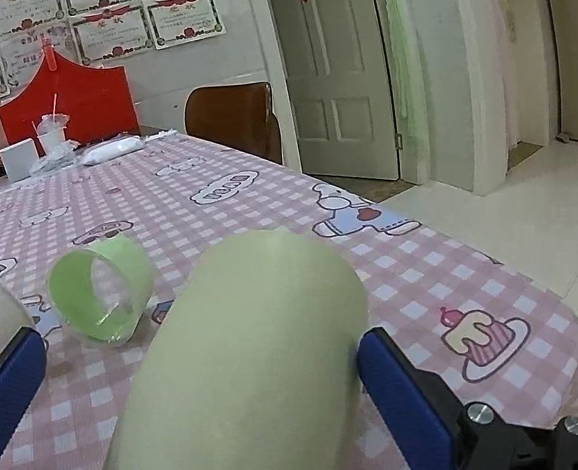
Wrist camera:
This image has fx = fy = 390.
**Question:** In the actual world, the point at (102, 72) is how far from the point at (66, 425) in centimetres?
**Answer:** 110.2 cm

**Question:** What's the range from the camera to the point at (66, 425) in centimetres?
**Answer:** 15.6 cm

**Question:** Which is the more faraway one, the point at (396, 142) or the point at (102, 72)?
**Answer:** The point at (396, 142)

**Question:** Find the depth of the point at (419, 108). In centimetres, please.
**Answer:** 201.8 cm

